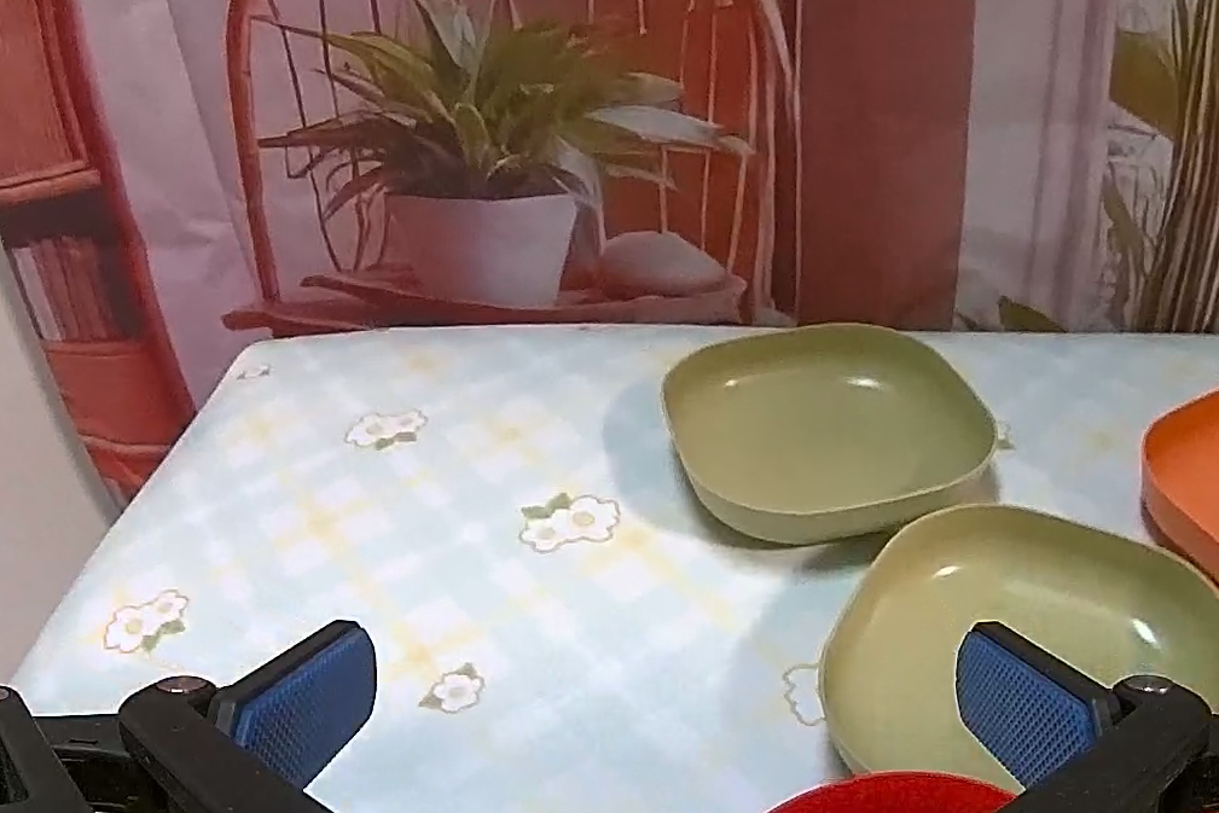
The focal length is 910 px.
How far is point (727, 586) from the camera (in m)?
0.366
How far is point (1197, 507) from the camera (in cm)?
36.1
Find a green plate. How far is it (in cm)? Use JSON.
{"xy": [817, 431], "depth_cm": 43.8}
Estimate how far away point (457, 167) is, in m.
0.595
